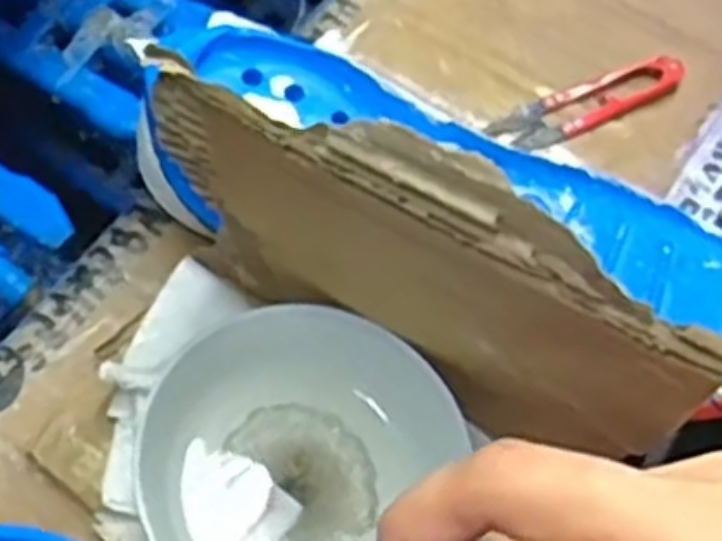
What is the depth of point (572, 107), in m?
0.52
